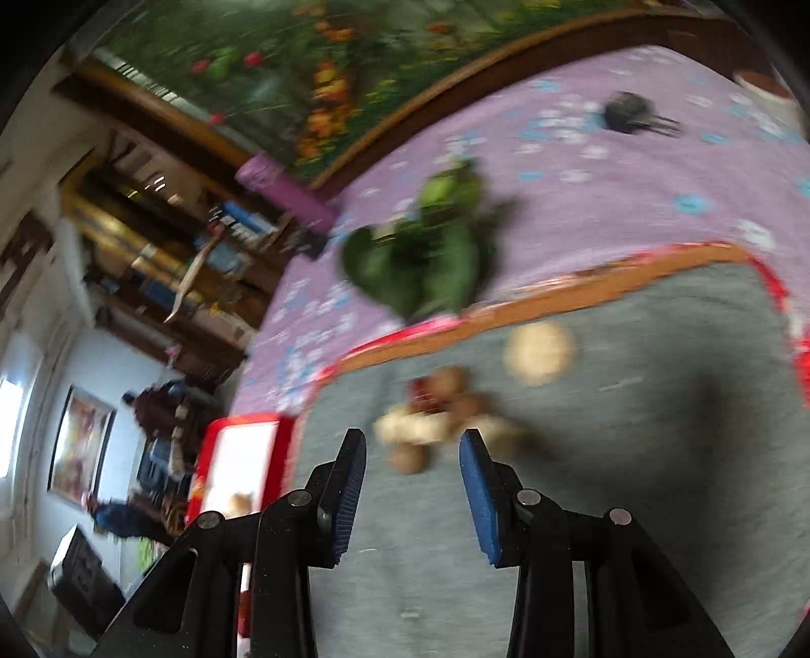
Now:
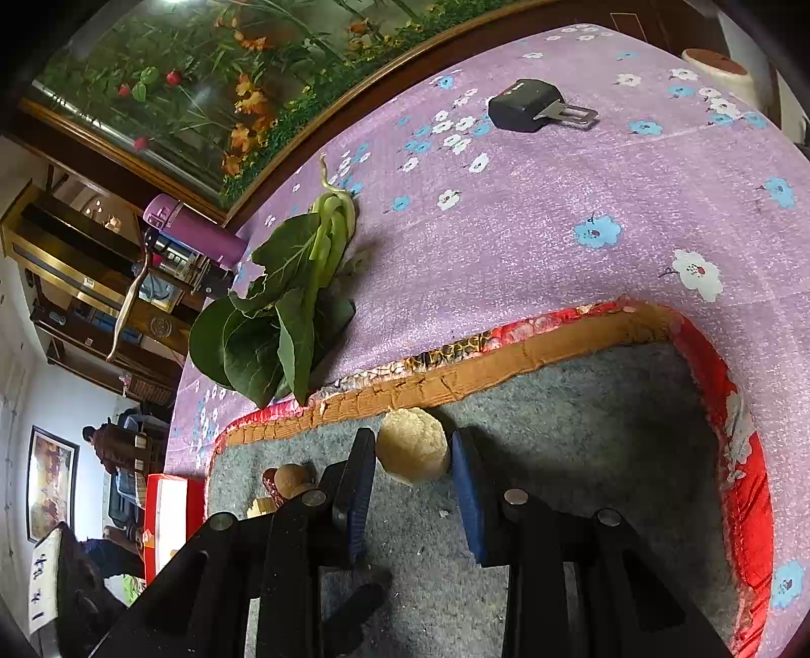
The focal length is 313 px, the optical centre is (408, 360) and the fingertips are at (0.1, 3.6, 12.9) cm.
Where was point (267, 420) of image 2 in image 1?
[404, 340]
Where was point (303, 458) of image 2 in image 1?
[454, 366]
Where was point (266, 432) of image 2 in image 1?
[403, 350]
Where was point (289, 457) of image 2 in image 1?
[436, 368]
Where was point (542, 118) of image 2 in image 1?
[638, 123]
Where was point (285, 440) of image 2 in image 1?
[429, 354]
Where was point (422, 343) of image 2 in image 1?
[575, 265]
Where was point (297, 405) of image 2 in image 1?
[449, 320]
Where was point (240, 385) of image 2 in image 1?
[388, 300]
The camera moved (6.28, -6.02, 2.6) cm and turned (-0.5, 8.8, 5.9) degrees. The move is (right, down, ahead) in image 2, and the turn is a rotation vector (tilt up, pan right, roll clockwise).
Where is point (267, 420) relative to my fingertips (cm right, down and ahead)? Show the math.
In image 1: (404, 340)
Lens distortion: too large to triangulate
Estimated depth: about 21.4 cm
Right of the camera: about -10.6 cm
Down from the camera: about 4.5 cm
From the fingertips = (right, down, depth) - fingertips = (-10.6, 4.5, 21.4) - (0.1, 3.6, 12.9) = (-10.7, 0.9, 8.5) cm
Would closing now pinch that exact spot? no
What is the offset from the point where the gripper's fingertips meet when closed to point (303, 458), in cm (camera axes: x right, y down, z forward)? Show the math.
In image 1: (454, 366)
Lens distortion: too large to triangulate
Estimated depth: about 17.8 cm
Right of the camera: about -6.4 cm
Down from the camera: about 6.0 cm
From the fingertips = (right, down, depth) - fingertips = (-6.4, 6.0, 17.8) - (0.1, 3.6, 12.9) = (-6.5, 2.4, 4.9) cm
Would closing now pinch that exact spot? no
